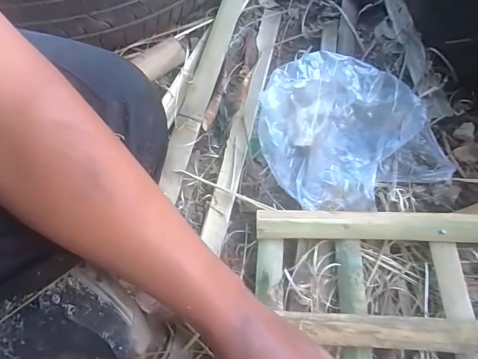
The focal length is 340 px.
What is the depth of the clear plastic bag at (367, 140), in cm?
39.8
